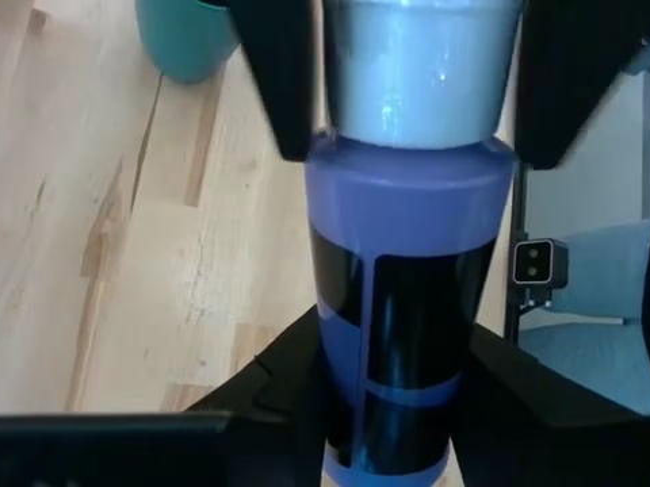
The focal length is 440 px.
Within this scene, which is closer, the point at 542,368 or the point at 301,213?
the point at 542,368

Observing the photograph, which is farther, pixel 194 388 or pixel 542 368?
pixel 194 388

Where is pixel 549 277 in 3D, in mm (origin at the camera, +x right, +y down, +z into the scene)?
(213, 33, 406)

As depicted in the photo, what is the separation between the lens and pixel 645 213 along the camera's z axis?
1829mm

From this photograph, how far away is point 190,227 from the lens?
1.082 feet

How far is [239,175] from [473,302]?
0.989ft

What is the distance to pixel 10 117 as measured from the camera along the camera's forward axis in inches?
11.49

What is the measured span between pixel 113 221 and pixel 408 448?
28.6 centimetres

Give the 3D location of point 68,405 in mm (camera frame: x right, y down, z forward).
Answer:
(-165, 104, 285)

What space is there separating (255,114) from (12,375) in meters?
0.25

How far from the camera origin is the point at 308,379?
0.07m

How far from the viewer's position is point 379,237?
0.06 metres

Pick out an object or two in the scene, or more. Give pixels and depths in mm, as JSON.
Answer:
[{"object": "purple paint bottle", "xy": [406, 244], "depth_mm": 60}, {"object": "white cap", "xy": [413, 68], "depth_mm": 53}]

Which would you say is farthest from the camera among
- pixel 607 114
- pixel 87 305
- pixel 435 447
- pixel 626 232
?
pixel 607 114

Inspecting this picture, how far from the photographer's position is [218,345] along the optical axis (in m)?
0.33

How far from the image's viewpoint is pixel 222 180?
0.34 metres

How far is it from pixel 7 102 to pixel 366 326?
0.33 metres

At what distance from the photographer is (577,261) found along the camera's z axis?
2.494ft
